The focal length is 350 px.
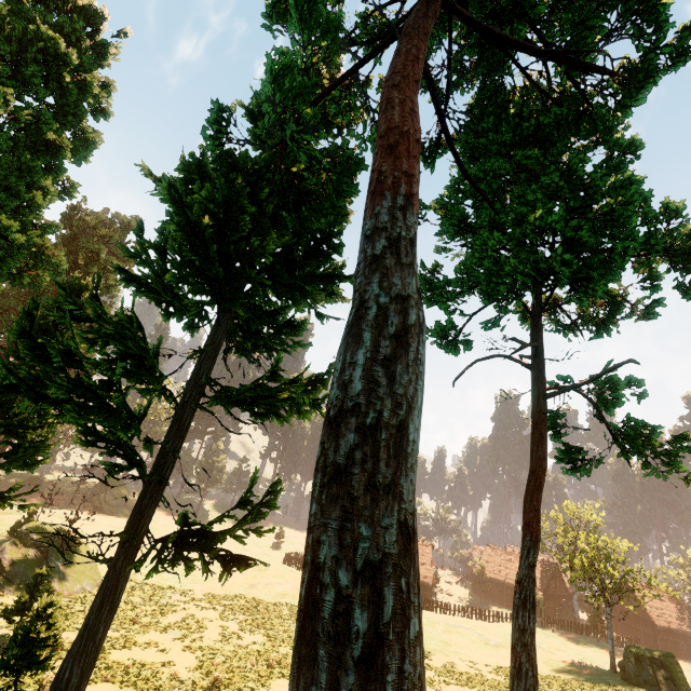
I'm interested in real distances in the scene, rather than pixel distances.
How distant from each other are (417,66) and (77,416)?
11178mm

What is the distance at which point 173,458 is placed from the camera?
11648 mm

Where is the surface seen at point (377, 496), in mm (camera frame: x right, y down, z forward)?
(248, 1172, 2688)

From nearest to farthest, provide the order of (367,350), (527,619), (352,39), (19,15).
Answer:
(367,350)
(527,619)
(19,15)
(352,39)

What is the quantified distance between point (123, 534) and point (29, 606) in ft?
42.1

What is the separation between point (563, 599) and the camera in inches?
2023

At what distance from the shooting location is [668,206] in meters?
10.6

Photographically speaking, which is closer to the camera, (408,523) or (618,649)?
(408,523)

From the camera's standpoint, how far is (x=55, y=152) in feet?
39.5

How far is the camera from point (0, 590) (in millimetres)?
22656

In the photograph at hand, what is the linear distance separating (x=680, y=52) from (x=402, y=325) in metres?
15.4

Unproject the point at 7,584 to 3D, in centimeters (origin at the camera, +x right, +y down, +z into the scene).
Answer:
(-2252, 1591, 2298)

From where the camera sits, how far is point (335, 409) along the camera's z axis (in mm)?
3154

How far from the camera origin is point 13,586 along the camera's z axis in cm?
2305

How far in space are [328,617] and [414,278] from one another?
129 inches

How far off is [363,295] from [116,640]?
27138 mm

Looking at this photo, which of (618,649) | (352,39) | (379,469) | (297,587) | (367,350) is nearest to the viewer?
(379,469)

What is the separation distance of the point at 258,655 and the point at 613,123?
32706 mm

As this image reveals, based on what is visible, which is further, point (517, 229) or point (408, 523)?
point (517, 229)

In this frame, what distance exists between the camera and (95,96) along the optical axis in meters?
13.3

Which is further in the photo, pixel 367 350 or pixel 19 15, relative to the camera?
pixel 19 15

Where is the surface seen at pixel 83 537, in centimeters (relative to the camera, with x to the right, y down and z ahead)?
(-718, 525, 947)

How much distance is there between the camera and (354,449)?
9.34ft
